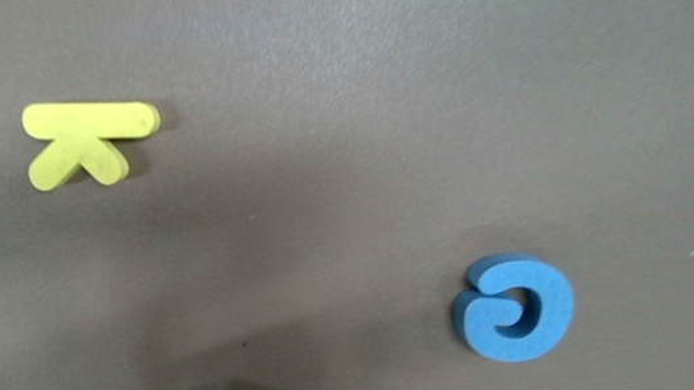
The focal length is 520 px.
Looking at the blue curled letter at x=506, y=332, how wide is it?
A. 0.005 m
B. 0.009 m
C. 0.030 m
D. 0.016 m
C
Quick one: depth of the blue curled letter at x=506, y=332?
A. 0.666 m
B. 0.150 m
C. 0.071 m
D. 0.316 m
B
